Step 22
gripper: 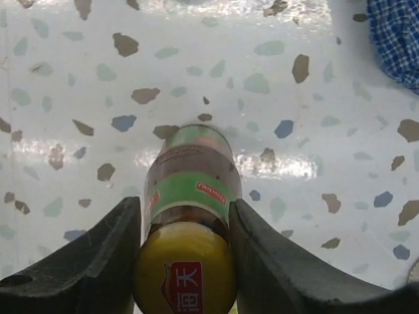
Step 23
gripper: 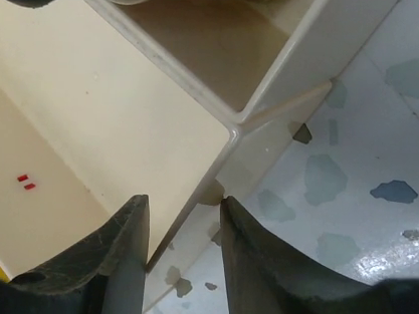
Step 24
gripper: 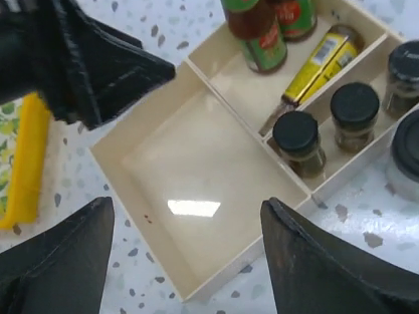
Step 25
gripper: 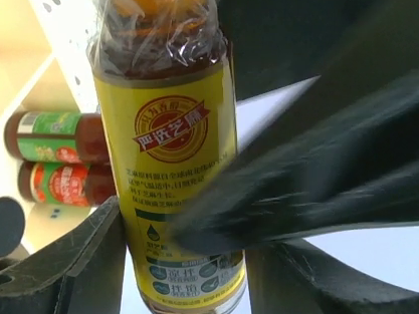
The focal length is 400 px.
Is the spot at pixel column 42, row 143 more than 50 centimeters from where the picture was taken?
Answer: No
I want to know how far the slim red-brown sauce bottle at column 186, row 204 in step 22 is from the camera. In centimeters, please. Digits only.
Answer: 13.8
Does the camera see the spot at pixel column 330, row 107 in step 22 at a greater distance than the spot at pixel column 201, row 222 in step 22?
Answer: Yes
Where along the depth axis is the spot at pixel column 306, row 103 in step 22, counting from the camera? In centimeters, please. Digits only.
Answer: 29.9
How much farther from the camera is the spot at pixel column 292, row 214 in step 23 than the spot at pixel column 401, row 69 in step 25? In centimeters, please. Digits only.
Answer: 11.8
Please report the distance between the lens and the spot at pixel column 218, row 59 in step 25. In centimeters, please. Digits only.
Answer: 9.4
